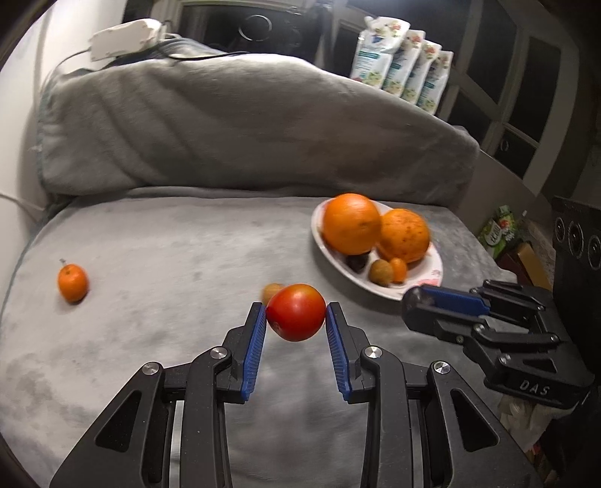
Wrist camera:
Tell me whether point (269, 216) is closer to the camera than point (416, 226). No
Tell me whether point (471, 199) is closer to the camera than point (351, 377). No
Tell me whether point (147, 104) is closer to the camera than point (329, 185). Yes
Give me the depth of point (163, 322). 167 millimetres
